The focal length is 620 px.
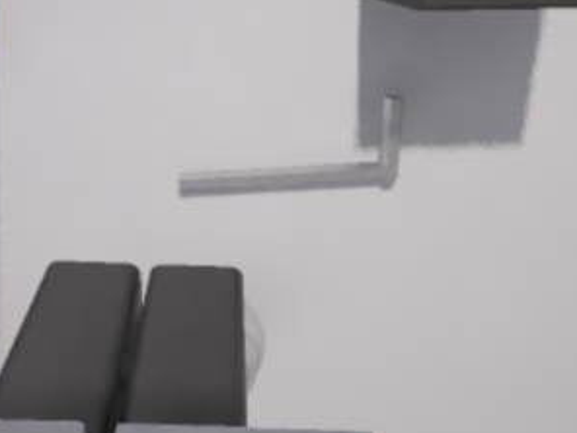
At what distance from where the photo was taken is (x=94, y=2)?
0.194m

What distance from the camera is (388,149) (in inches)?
8.82

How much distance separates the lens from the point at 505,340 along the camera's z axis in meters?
0.274

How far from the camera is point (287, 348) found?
260 mm

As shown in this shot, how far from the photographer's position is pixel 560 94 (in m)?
0.232

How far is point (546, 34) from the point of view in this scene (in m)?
0.222

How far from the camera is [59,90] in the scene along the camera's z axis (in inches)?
8.01

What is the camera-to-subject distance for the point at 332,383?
10.64 inches
